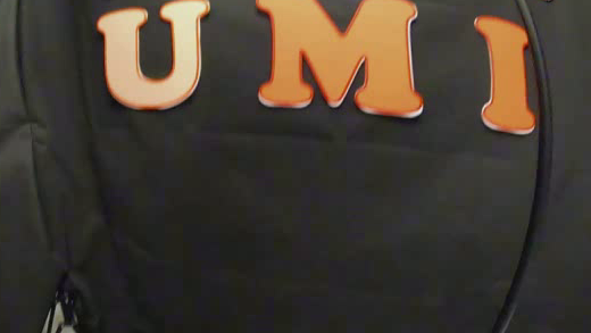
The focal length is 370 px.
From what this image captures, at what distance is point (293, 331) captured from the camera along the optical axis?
2.705 feet

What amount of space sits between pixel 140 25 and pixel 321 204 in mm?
690

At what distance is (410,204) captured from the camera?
2.579ft

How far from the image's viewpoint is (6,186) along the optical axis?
29.70 inches

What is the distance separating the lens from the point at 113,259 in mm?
882

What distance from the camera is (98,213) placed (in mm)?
901

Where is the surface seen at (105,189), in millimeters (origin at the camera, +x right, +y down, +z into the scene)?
(-510, 65, 877)

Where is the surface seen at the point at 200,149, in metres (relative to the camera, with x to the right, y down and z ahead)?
(-0.223, -0.047, 0.839)

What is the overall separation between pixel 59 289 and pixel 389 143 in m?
0.98

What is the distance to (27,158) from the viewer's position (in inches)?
32.16

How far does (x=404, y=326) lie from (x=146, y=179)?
783 millimetres

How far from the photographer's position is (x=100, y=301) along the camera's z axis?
0.85 meters

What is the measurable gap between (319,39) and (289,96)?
17.1 cm

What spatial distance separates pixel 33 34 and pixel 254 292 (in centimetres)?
103.7

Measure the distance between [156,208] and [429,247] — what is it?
2.225 feet

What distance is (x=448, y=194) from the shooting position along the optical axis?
0.78m

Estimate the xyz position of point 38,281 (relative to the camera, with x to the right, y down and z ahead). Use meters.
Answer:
(-0.710, 0.373, 0.784)

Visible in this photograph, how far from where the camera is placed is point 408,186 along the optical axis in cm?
78.6
